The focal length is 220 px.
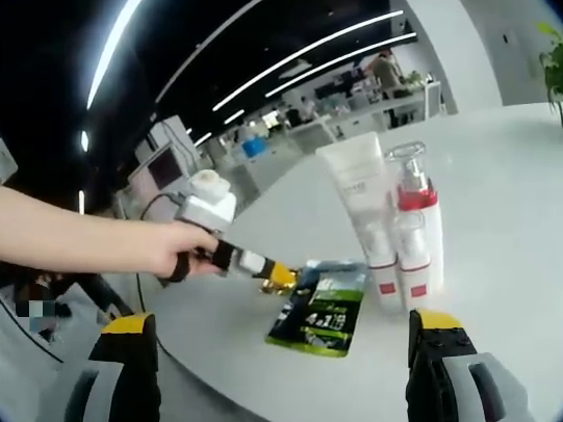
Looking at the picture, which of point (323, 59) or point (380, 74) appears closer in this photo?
point (380, 74)

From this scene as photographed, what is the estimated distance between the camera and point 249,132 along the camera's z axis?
13.725ft

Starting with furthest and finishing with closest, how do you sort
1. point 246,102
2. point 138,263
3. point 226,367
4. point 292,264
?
1. point 246,102
2. point 292,264
3. point 226,367
4. point 138,263

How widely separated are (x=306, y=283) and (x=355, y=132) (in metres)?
2.291

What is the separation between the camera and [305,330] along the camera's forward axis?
0.802 ft

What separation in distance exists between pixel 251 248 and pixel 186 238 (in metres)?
0.307

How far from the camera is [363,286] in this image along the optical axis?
26.4 centimetres

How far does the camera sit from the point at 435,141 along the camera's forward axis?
1.874 feet

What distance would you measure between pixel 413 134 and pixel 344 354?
860 mm

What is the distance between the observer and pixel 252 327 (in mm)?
291

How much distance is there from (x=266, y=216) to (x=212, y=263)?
41.6 centimetres

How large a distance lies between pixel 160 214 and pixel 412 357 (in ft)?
3.046

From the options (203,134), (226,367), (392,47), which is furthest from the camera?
(203,134)

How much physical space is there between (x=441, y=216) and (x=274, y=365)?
333 millimetres

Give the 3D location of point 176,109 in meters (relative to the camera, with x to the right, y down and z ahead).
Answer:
(-2.331, -2.285, 4.149)

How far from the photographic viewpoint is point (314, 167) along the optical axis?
958mm

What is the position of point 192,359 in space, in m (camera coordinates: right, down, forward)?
(-0.144, 0.236, 0.273)

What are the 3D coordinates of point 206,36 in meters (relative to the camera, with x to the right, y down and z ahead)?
(-1.014, -2.397, 2.182)

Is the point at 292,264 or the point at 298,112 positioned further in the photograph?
the point at 298,112

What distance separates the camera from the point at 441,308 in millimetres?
173

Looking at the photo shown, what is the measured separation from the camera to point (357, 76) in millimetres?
3766

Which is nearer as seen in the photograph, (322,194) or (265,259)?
(265,259)

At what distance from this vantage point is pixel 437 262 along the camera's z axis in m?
0.173
